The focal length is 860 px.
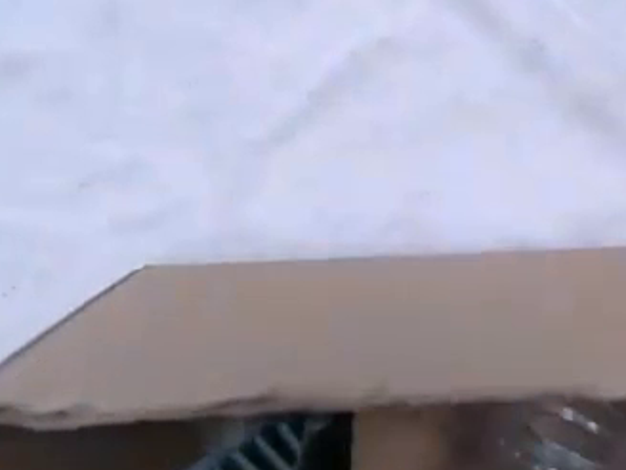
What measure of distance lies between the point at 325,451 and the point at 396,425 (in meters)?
0.03

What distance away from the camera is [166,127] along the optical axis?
0.489ft

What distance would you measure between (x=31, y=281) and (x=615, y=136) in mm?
107

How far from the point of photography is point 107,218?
0.516 feet

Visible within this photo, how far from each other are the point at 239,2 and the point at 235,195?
0.03 m

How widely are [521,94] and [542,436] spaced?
0.186 feet

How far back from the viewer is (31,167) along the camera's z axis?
15.9 cm

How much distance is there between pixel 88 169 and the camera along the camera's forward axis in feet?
0.51

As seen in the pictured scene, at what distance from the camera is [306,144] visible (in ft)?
0.47

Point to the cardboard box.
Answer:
(573,320)

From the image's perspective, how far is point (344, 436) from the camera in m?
0.13

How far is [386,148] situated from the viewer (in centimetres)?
13.9

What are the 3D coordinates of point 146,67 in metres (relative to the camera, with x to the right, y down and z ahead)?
(-0.027, -0.027, 0.147)

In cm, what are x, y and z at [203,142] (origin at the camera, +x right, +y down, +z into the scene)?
(-1.8, -1.5, 14.8)

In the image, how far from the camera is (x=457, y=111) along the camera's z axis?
0.13 metres
